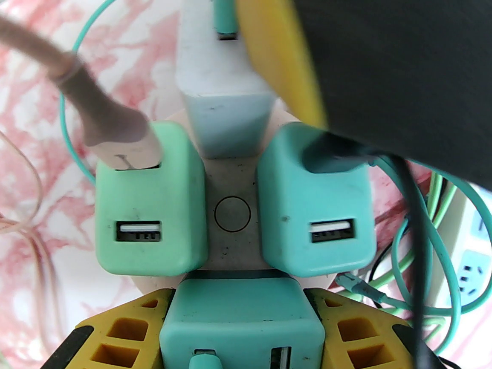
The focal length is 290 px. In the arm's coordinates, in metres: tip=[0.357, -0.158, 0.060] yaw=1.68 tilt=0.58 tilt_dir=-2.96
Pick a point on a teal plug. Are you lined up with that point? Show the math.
Teal plug: at (150, 214)
Spot straight below the gripper: (225, 294)
Gap right in the picture ≈ -0.016 m
Gap up in the picture ≈ 0.031 m
Picture right, in the arm's axes = (cos(yaw), sin(yaw)) = (cos(1.68), sin(1.68)) = (-0.109, 0.994)
Picture up, in the arm's axes = (-sin(yaw), cos(yaw)) = (-0.994, -0.109)
Move = gap right · picture right + gap up · picture up = -0.016 · (-0.109, 0.994) + 0.031 · (-0.994, -0.109) = (-0.029, -0.019) m
Target = tip + move = (0.357, -0.158) + (-0.029, -0.019) = (0.328, -0.177) m
Distance to move = √((-0.029)² + (-0.019)²) = 0.035 m
Lined up (within 0.02 m)? 0.035 ≥ 0.02, so no
